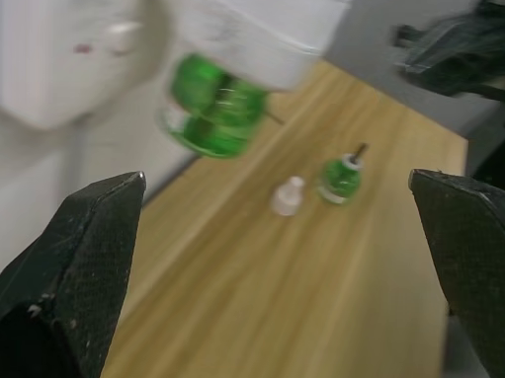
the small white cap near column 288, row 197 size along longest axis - 0.04 meters
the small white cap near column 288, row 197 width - 0.03 meters
